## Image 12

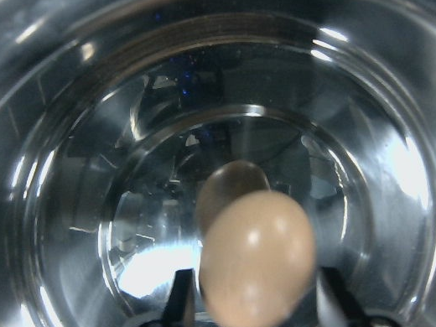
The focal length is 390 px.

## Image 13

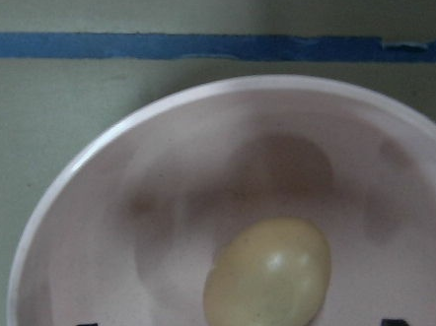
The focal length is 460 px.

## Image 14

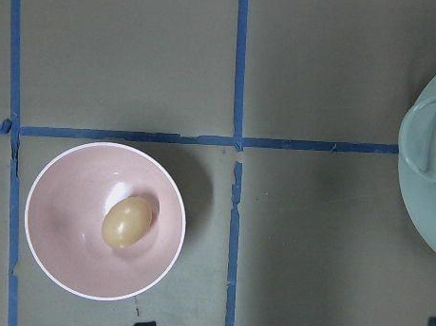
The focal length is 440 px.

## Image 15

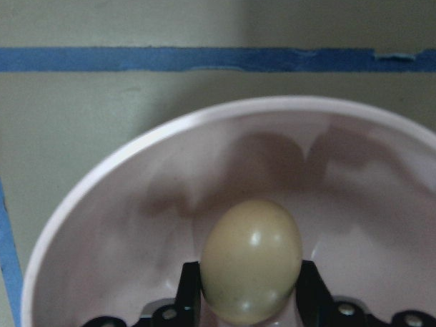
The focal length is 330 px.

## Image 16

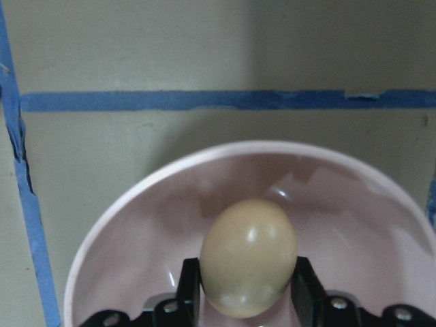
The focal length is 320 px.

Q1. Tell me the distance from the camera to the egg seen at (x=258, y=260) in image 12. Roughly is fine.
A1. 136 mm

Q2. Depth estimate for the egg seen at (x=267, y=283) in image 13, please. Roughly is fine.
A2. 166 mm

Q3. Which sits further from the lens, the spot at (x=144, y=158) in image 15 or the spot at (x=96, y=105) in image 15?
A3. the spot at (x=96, y=105) in image 15

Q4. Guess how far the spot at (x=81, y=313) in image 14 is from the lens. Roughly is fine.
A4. 498 mm

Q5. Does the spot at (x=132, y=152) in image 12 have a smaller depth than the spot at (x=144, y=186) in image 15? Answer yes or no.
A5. no

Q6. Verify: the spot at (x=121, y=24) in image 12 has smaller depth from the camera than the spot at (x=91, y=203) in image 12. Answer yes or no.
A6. yes

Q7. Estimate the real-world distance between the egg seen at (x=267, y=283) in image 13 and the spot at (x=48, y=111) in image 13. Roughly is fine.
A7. 109 mm

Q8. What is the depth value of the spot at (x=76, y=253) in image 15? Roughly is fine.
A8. 115 mm

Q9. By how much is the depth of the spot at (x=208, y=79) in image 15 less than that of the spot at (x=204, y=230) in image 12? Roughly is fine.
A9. 24 mm

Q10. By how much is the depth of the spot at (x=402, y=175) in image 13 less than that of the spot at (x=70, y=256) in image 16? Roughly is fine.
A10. 33 mm

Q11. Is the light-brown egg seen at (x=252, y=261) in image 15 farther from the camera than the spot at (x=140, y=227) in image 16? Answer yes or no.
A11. no

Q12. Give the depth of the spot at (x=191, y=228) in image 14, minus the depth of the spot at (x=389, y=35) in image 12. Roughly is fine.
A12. 337 mm

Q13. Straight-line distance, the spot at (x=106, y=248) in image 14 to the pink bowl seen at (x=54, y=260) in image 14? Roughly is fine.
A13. 56 mm

